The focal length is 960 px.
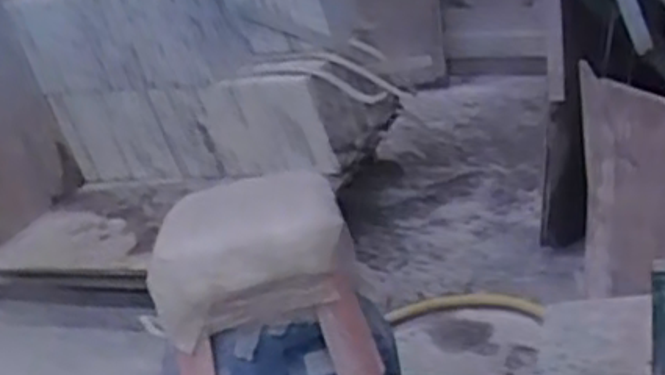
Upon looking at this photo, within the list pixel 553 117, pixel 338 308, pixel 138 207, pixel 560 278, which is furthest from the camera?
pixel 138 207

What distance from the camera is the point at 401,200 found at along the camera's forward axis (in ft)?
9.390

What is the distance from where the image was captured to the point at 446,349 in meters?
2.223

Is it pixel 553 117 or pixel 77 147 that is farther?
pixel 77 147

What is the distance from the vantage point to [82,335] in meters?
2.479

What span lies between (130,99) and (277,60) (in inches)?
16.34

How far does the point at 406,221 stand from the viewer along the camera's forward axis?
2.779 meters

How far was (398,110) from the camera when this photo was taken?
294.7cm

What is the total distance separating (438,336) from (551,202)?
48.0 cm

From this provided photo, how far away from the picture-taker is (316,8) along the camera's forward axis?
2.595 meters

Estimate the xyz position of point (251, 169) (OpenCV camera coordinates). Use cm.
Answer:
(-22.8, -5.0, 272.1)

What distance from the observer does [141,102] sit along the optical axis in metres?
2.633

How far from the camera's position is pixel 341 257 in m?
1.575

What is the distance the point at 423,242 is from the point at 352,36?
599mm

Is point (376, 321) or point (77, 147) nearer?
point (376, 321)

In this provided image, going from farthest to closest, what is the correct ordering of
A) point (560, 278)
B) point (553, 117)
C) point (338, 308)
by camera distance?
point (560, 278) > point (553, 117) > point (338, 308)

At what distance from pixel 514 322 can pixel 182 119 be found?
3.381ft

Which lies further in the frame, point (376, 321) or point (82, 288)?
point (82, 288)

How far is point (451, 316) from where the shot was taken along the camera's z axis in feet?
7.682

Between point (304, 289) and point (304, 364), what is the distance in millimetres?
132

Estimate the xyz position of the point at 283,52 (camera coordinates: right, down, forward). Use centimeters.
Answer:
(-12.8, -36.0, 258.0)

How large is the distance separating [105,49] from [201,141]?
339 mm

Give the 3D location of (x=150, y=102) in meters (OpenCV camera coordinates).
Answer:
(-0.489, -0.230, 2.639)
